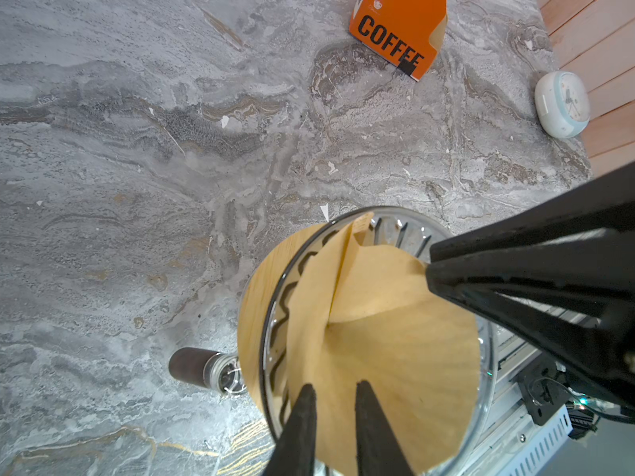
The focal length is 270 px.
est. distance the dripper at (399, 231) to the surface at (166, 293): 213 mm
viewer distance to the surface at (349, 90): 330 mm
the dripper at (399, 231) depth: 123 mm
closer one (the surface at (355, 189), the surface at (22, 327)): the surface at (22, 327)
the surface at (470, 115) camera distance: 391 mm
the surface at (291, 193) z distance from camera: 289 mm
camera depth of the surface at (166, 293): 242 mm
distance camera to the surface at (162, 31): 274 mm
